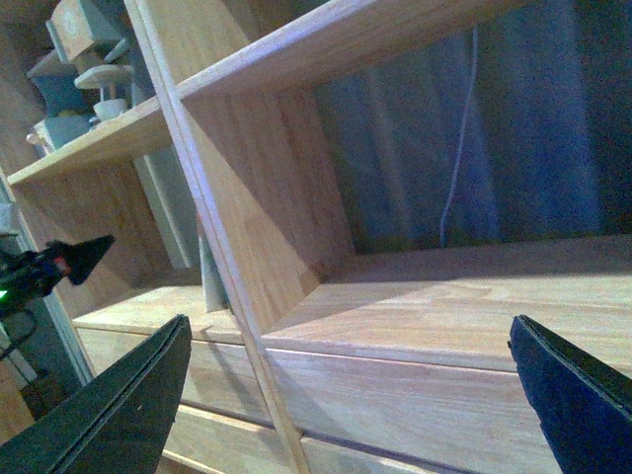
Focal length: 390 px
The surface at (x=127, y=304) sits 86.7 cm from the camera.
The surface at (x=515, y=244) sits 59.8 cm from the camera.
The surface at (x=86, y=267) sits 54.3 cm from the camera.
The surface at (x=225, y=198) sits 50.5 cm from the camera.
